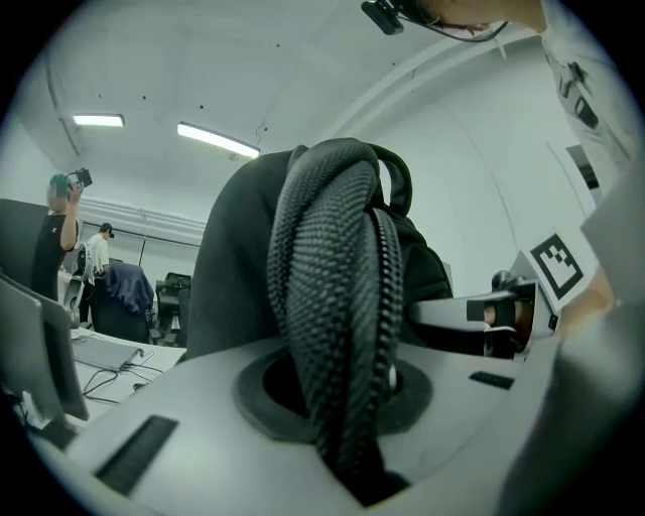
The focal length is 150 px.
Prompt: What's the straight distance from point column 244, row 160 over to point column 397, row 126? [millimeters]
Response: around 2263 millimeters

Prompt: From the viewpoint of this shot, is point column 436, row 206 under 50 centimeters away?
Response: no

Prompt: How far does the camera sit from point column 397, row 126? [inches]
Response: around 48.8 inches

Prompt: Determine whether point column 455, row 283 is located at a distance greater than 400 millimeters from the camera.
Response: yes

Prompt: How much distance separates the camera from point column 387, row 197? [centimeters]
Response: around 127.1 centimeters

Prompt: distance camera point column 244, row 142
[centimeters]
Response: around 151.9 centimeters

